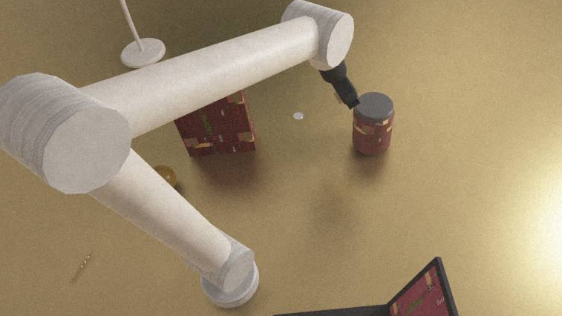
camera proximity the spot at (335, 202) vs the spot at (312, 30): the spot at (312, 30)
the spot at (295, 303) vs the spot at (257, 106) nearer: the spot at (295, 303)
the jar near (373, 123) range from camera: 0.83 m
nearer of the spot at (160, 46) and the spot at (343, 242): the spot at (343, 242)
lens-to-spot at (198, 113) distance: 0.86 m
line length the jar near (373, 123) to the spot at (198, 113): 0.36 m
